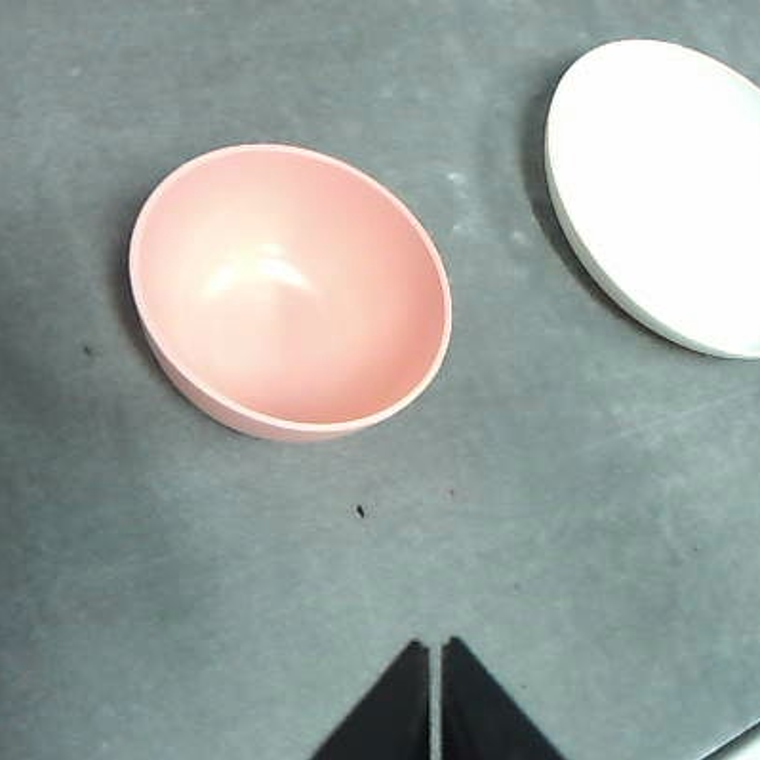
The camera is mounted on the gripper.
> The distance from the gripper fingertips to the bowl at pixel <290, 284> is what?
Distance is 27.6 centimetres.
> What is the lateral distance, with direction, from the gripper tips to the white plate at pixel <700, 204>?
Something like 14.9 centimetres right.
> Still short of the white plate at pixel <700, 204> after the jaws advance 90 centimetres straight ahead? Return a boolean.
false
